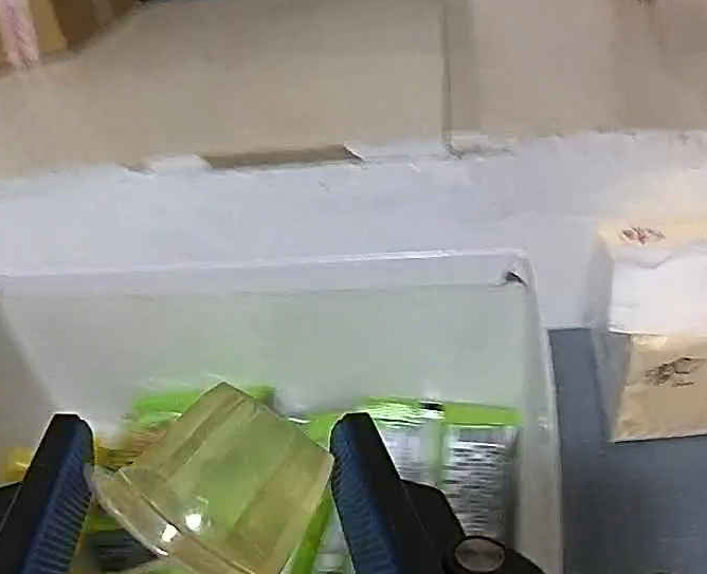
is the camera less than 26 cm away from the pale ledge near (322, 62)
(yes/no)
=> No.
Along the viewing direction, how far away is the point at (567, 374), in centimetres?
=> About 36.7 cm from the camera.
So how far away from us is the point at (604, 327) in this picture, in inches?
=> Somewhere near 12.8 in.
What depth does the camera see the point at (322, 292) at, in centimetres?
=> Roughly 28.7 cm from the viewpoint.
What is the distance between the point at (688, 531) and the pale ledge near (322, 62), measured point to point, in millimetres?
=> Looks like 395 mm.
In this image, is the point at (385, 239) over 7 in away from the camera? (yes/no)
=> Yes.
